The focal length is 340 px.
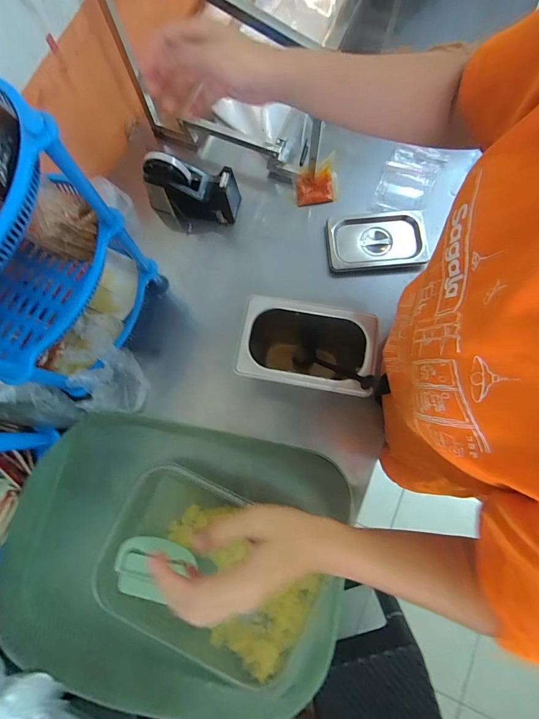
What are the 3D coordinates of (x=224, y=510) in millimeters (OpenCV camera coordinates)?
(-65, 217, 490)

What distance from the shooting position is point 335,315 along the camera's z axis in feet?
1.488

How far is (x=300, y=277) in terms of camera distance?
35.72 inches

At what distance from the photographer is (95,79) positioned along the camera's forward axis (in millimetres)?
561

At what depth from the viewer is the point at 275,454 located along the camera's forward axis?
1.783ft

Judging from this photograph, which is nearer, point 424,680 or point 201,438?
point 201,438

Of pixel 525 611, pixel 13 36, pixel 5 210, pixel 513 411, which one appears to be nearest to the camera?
pixel 513 411

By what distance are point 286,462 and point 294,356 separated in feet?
0.558

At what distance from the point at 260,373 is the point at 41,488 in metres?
0.338

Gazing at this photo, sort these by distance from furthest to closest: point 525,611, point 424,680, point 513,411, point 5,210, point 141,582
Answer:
point 424,680
point 141,582
point 5,210
point 525,611
point 513,411

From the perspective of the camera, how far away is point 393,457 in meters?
0.532

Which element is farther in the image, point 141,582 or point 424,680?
point 424,680

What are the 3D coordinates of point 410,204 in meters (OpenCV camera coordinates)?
(0.256, -0.281, 0.619)

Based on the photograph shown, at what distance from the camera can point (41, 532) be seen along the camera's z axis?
0.454 metres

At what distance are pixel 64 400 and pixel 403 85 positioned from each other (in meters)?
0.586

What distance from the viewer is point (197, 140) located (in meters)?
0.658

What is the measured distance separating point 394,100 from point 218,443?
0.505 m

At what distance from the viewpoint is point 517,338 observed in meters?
0.211

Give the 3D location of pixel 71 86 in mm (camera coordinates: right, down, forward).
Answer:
(-309, -427, 531)

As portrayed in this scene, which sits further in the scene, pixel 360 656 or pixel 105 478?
pixel 360 656

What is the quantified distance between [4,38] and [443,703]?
6.258 ft

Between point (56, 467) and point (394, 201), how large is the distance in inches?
27.82

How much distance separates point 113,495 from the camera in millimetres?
511
